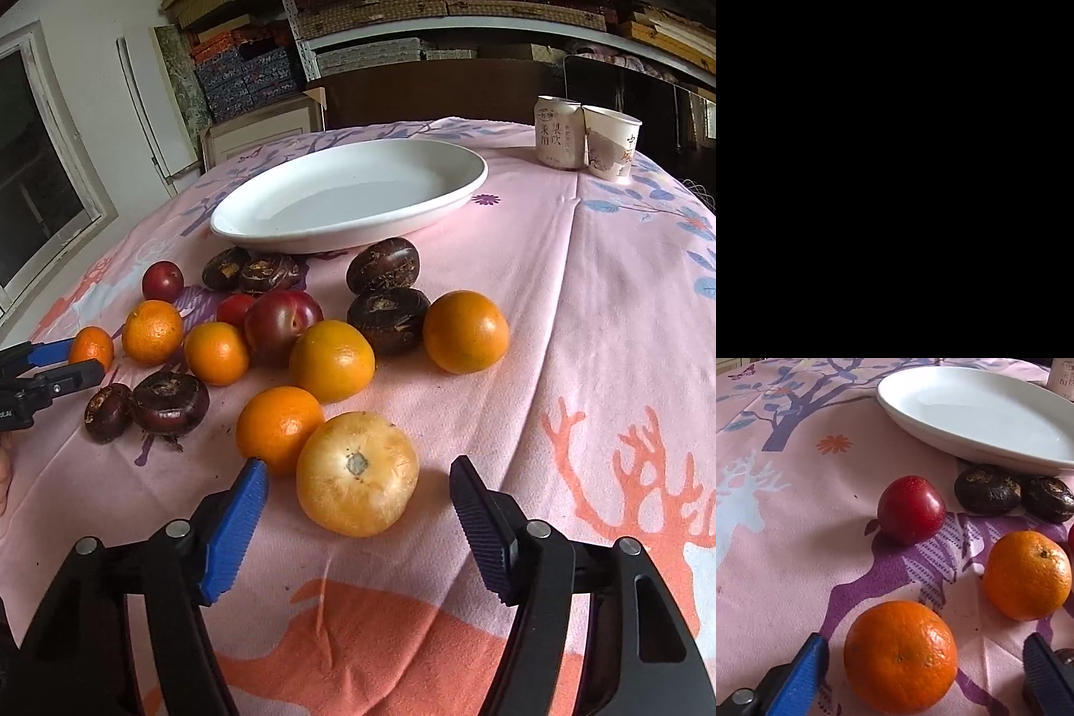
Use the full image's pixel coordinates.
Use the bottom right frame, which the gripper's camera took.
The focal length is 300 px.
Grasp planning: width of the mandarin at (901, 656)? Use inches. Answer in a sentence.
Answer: The width across the mandarin at (901, 656) works out to 1.7 in.
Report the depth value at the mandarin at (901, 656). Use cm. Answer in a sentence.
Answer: The mandarin at (901, 656) has a depth from the camera of 9.8 cm.
